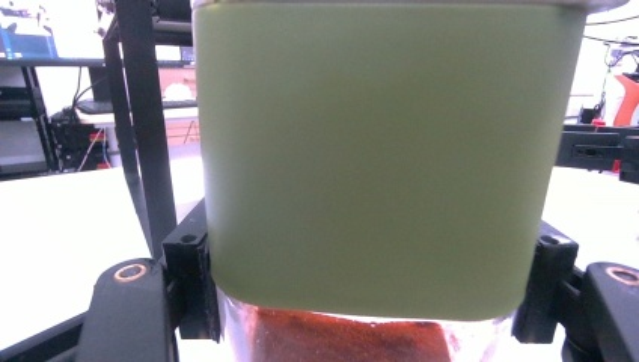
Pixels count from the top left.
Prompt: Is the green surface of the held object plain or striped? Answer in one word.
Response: Plain

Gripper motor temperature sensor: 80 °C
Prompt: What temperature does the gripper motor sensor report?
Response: The gripper motor sensor reports 80 °C.

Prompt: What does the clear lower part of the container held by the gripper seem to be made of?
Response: It seems to be made of clear glass or plastic.

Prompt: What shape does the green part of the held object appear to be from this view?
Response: It looks like a rough rectangle with rounded lower corners, narrowing slightly toward the bottom.

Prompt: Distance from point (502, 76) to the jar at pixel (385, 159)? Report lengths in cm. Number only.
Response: 1.6

